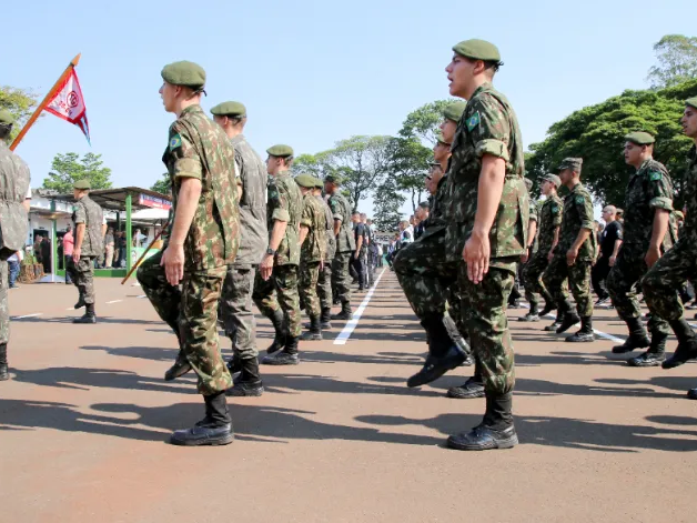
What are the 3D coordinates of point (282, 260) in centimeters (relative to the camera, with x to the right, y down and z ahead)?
(-65, -1, 657)

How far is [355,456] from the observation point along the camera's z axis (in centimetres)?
341

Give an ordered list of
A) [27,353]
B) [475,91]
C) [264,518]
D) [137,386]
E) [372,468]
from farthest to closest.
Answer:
[27,353], [137,386], [475,91], [372,468], [264,518]

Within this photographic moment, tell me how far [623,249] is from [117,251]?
29613mm

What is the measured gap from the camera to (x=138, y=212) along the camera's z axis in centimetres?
2959

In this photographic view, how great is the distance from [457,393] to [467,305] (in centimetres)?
141

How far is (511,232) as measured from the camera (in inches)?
143

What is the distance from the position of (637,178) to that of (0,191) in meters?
5.74

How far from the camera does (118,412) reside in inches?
173

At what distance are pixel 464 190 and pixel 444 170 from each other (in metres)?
2.07

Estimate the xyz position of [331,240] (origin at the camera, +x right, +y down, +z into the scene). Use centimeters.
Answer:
(-27, -33, 1057)

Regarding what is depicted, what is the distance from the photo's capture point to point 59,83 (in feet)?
26.3

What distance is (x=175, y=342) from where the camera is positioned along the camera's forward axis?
7998 mm

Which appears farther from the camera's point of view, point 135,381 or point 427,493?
point 135,381

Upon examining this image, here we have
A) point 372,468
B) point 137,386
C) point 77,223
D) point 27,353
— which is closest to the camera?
point 372,468

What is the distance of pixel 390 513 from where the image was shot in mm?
2659

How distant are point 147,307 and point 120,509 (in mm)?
10801

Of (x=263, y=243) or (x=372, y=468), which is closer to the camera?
(x=372, y=468)

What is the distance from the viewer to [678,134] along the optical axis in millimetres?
36058

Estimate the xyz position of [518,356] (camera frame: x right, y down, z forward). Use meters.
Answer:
(1.76, 0.98, 6.91)

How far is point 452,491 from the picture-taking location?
291 cm

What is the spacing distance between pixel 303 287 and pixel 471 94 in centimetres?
477

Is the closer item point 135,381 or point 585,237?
point 135,381
